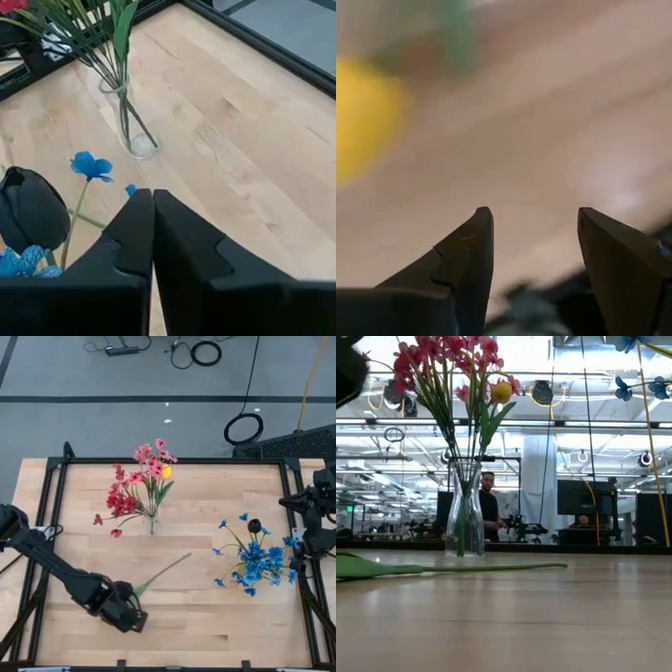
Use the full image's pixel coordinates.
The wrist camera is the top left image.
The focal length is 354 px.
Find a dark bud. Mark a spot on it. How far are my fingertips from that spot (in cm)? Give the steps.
Where the fingertips would meet: at (154, 200), depth ~ 10.9 cm
Dark bud: at (31, 208), depth ~ 15.8 cm
Ahead = object depth - fingertip depth = 15.8 - 10.9 = 4.9 cm
Right of the fingertips ~ -5.1 cm
Down from the fingertips ~ 1.2 cm
Straight-line distance = sqrt(ahead**2 + right**2 + down**2) = sqrt(4.9**2 + (-5.1)**2 + 1.2**2) = 7.2 cm
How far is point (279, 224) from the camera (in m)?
0.425
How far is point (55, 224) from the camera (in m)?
0.169
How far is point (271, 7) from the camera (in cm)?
211.2
